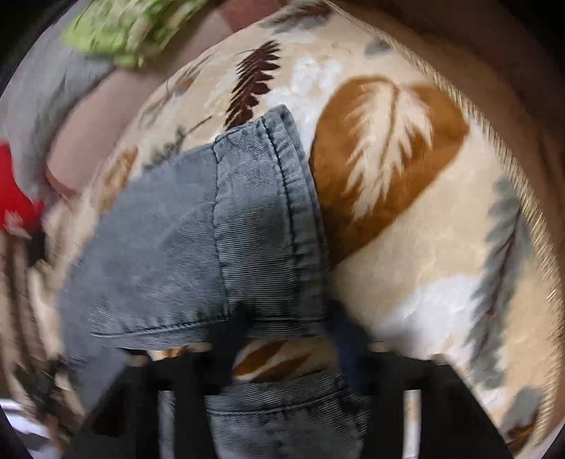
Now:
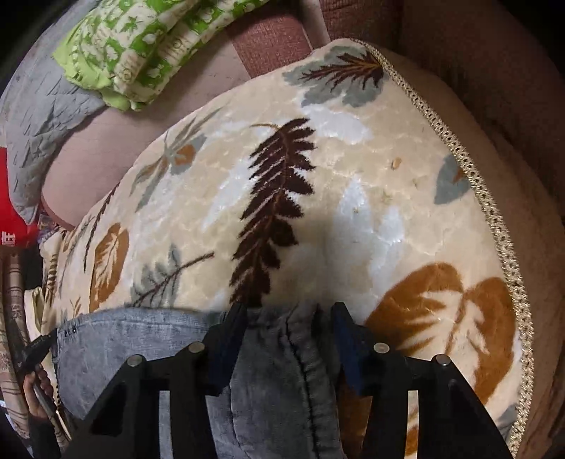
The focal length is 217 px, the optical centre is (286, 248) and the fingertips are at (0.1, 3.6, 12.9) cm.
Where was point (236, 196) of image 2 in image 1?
[228, 85]
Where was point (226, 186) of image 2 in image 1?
[219, 84]
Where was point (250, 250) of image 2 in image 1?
[238, 103]
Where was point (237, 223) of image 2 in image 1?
[228, 96]
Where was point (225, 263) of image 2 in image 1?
[220, 117]
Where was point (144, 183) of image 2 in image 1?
[151, 113]
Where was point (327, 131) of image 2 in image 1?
[289, 40]
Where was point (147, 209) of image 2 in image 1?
[156, 122]
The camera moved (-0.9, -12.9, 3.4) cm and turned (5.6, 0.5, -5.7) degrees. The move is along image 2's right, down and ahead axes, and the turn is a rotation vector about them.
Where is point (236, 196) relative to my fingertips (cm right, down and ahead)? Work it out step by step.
In image 1: (228, 85)
Lens distortion: too large to triangulate
Estimated depth: about 17.0 cm
Right of the camera: about -4.0 cm
Down from the camera: about -4.2 cm
From the fingertips = (right, down, depth) - fingertips = (-4.0, -4.2, 17.0) - (0.1, 3.6, 12.9) = (-4.1, -7.8, 4.1) cm
Would the fingertips close on that exact spot? no
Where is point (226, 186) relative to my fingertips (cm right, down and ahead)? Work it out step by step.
In image 1: (219, 84)
Lens distortion: too large to triangulate
Estimated depth: about 17.8 cm
Right of the camera: about -5.2 cm
Down from the camera: about -5.3 cm
From the fingertips = (right, down, depth) - fingertips = (-5.2, -5.3, 17.8) - (0.1, 3.6, 12.9) = (-5.3, -8.9, 4.9) cm
Would the fingertips close on that exact spot? no
